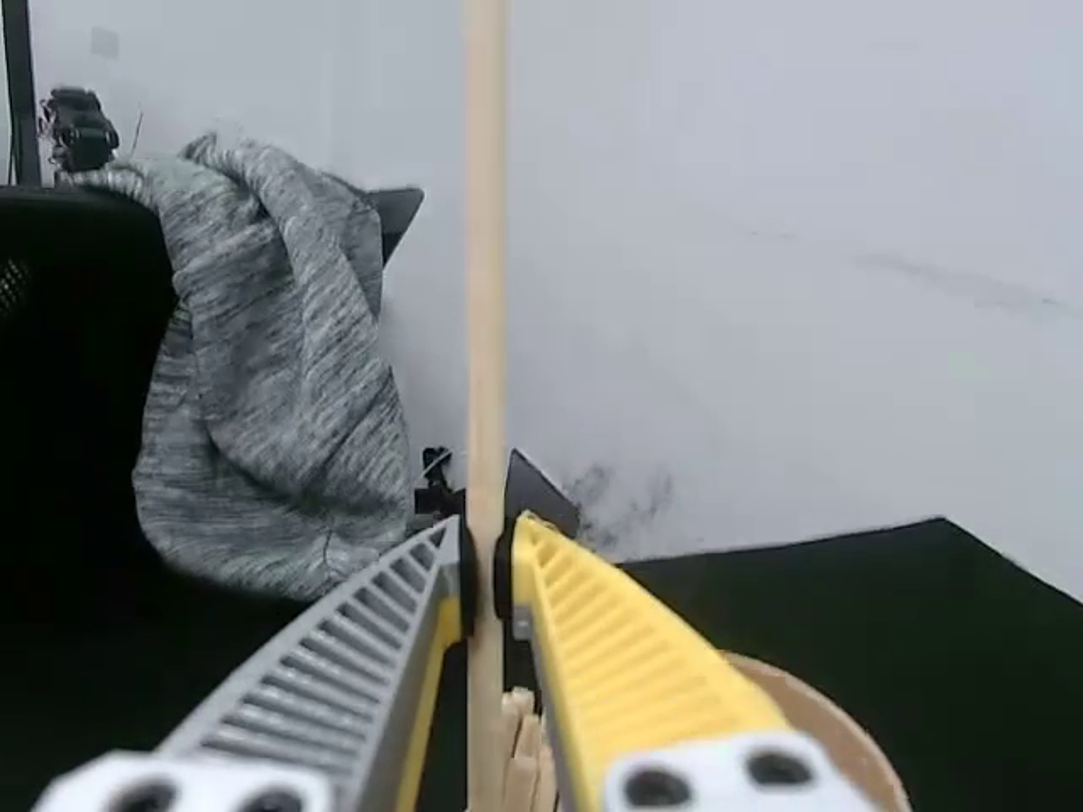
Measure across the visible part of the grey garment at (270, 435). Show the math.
True size ≈ 28.2 cm
Opposite edges: (216, 138), (301, 598)
Size in the image = √((301 − 216)² + (598 − 138)²) = 468 px
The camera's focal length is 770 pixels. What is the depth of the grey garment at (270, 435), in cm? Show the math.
Depth = focal length × true size / size in the image = 770 × 28.2 / 468 = 46.4 cm
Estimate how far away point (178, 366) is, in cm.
47.3
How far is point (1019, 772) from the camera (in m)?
0.426
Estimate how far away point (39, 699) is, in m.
0.379
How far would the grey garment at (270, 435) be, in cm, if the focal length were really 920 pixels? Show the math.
Depth = focal length × true size / size in the image = 920 × 28.2 / 468 = 55.4 cm
